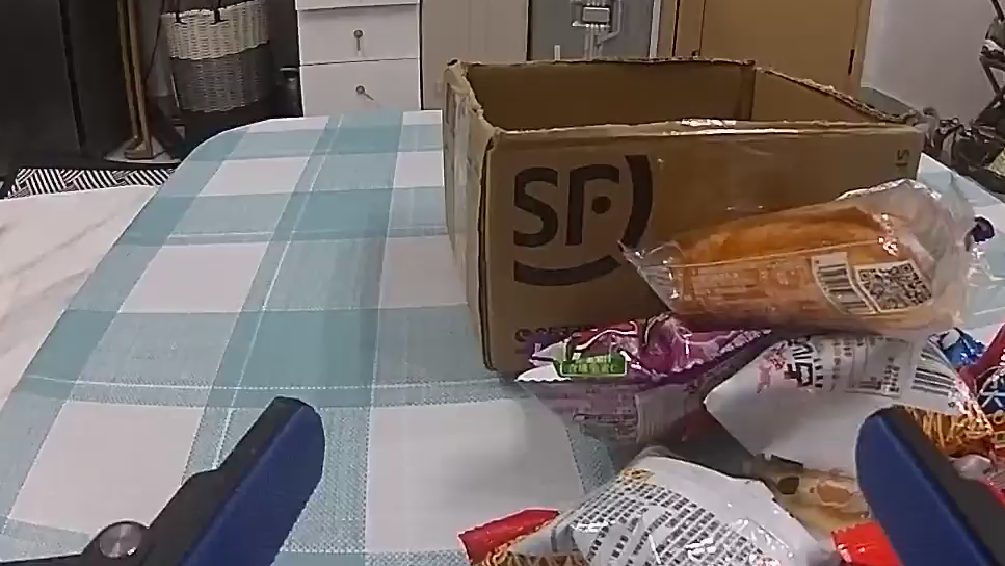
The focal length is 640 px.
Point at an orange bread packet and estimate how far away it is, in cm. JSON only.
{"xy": [805, 267], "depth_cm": 21.9}
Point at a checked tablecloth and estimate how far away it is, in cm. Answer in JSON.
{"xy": [275, 299], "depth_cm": 38.0}
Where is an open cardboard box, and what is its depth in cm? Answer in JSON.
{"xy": [691, 195], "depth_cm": 29.9}
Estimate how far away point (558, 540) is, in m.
0.19
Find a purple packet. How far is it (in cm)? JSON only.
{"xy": [639, 361], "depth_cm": 26.9}
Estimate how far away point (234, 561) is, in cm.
7.1
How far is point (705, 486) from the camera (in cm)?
20.1
